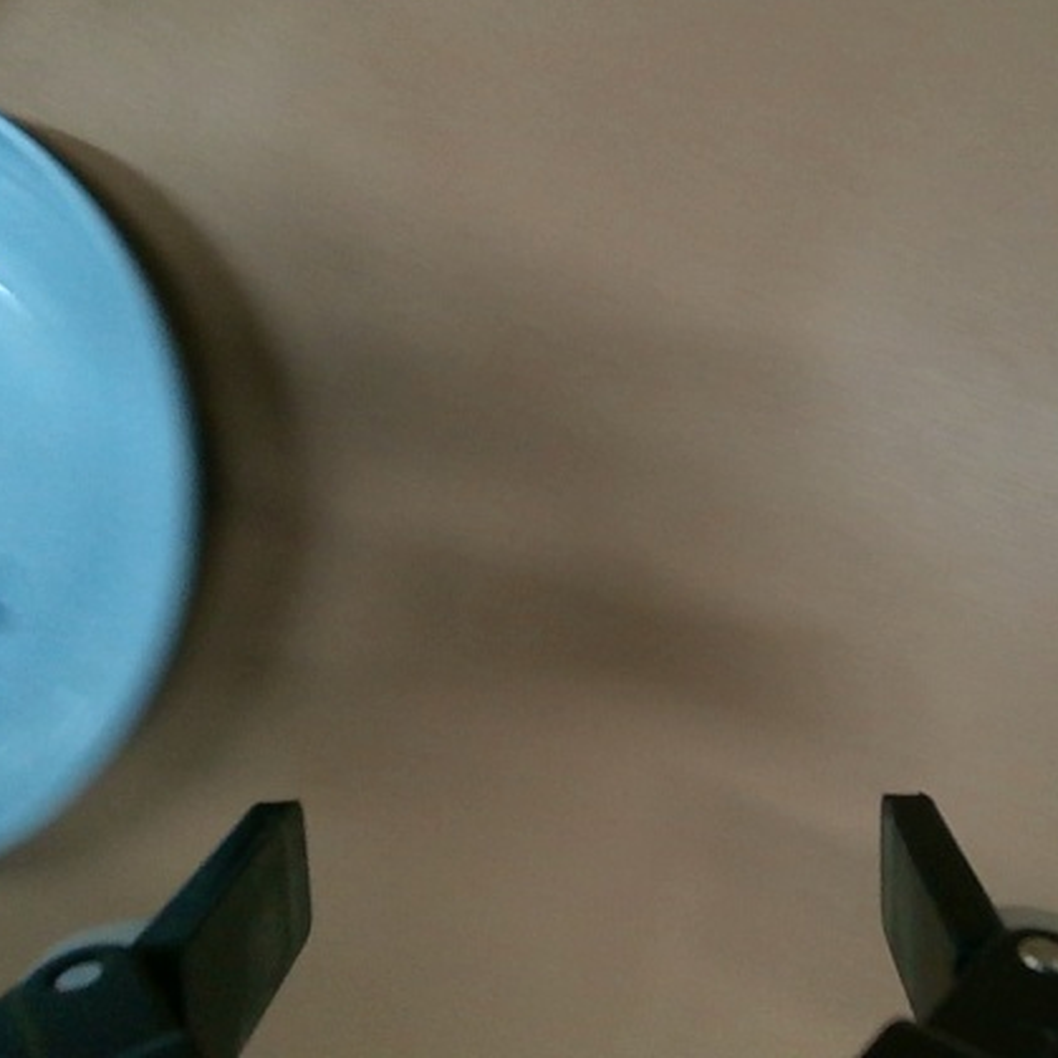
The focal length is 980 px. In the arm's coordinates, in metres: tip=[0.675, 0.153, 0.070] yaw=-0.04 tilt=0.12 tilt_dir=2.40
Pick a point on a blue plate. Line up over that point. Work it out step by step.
Blue plate: pixel (23, 465)
Spot straight below the gripper: (639, 688)
Gap right in the picture ≈ -0.153 m
Gap up in the picture ≈ 0.056 m
Picture right, in the arm's axes = (cos(yaw), sin(yaw)) = (cos(-0.04), sin(-0.04)) = (0.999, -0.040)
Picture up, in the arm's axes = (-sin(yaw), cos(yaw)) = (0.040, 0.999)
Move = gap right * picture right + gap up * picture up = -0.153 * (0.999, -0.040) + 0.056 * (0.040, 0.999) = (-0.151, 0.062) m
New position = tip + move = (0.675, 0.153) + (-0.151, 0.062) = (0.524, 0.215) m
Distance to move = sqrt((-0.151)^2 + 0.062^2) = 0.163 m
Lined up before the move (within 0.02 m)? 0.163 >= 0.02, so no
